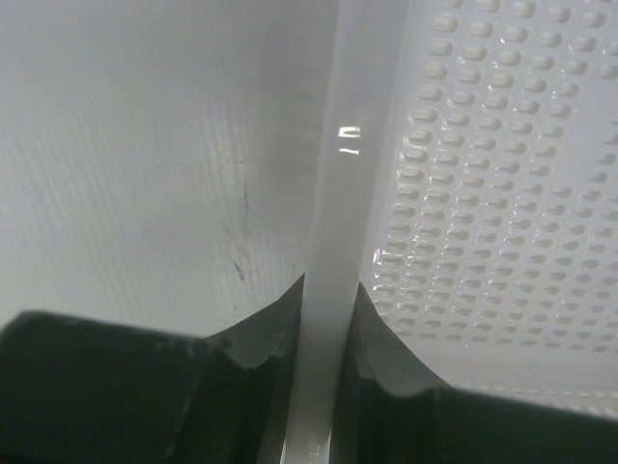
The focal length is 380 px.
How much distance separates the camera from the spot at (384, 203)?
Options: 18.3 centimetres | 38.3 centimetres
18.3 centimetres
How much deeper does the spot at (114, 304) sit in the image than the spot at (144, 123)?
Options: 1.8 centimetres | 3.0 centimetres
3.0 centimetres
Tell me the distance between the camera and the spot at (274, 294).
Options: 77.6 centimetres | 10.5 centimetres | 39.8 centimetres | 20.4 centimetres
20.4 centimetres
